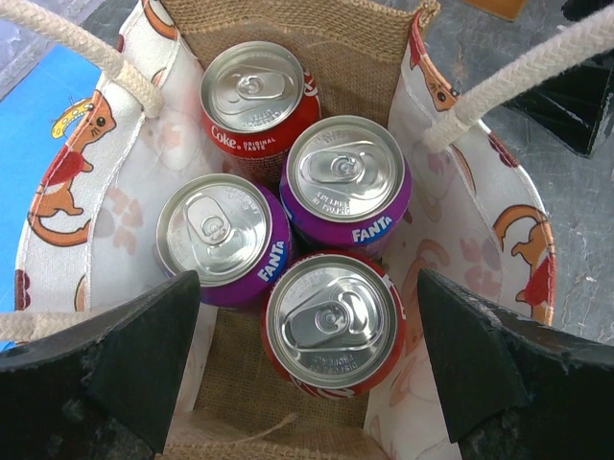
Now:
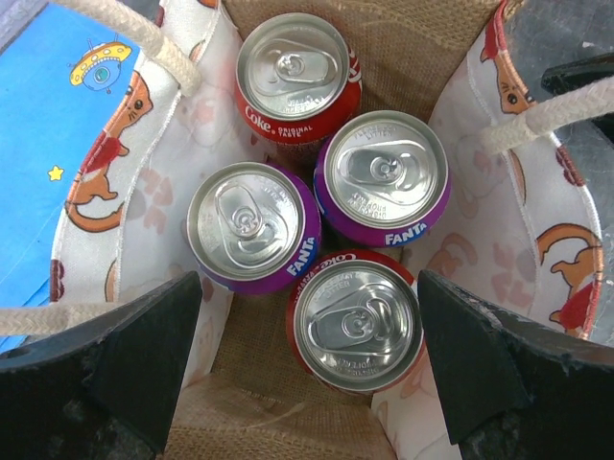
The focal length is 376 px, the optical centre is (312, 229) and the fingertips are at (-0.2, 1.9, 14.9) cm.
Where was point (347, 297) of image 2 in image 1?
[318, 293]
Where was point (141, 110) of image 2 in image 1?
[104, 127]
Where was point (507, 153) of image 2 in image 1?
[451, 149]
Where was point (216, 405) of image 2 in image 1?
[202, 427]
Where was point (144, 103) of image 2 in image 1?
[106, 120]
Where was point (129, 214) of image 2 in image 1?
[96, 231]
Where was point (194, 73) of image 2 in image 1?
[155, 94]
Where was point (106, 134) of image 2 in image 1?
[68, 148]
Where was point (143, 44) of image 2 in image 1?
[103, 65]
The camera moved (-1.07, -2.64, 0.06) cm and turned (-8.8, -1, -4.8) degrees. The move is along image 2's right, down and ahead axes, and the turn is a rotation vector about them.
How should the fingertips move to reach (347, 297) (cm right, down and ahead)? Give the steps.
Same point in image 1: (318, 293)
Lens distortion: small
Corrected for the turn = (318, 293) rotated by (8.8, 1, 4.8) degrees = (322, 235)
Shift in y = 235 - 297 = -62 px
Pixels from centre = 235 - 229 = 6 px
Depth = (focal length · move down - pixels from centre · move ahead) / shift = (376 · (-2.64) - 6 · 0.06) / (-62) = (-992.64 - 0.36) / (-62) = -993 / (-62) = 16.0 cm
Right of the camera = (x - centre x) · depth / focal length = (347 - 312) · 16.0 / 376 = 1.5 cm
Down from the camera = (y - centre y) · depth / focal length = (297 - 229) · 16.0 / 376 = 2.9 cm
From the fingertips = (right, down, depth) - fingertips = (1.5, 2.9, 16.0) - (-0.2, 1.9, 14.9) = (1.7, 1.0, 1.1) cm
Between the fingers? maybe
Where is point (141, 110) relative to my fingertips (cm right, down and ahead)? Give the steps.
Same point in image 1: (104, 127)
Lens distortion: small
Corrected for the turn = (104, 127) rotated by (8.8, 1, 4.8) degrees = (113, 45)
Shift in y = 45 - 110 = -65 px
Pixels from centre = 45 - 229 = -184 px
Depth = (focal length · move down - pixels from centre · move ahead) / shift = (376 · (-2.64) - (-184) · 0.06) / (-65) = (-992.64 - (-11.04)) / (-65) = -981.6 / (-65) = 15.1 cm
Right of the camera = (x - centre x) · depth / focal length = (141 - 312) · 15.1 / 376 = -6.9 cm
Down from the camera = (y - centre y) · depth / focal length = (110 - 229) · 15.1 / 376 = -4.8 cm
From the fingertips = (right, down, depth) - fingertips = (-6.9, -4.8, 15.1) - (-0.2, 1.9, 14.9) = (-6.7, -6.7, 0.2) cm
Between the fingers? no
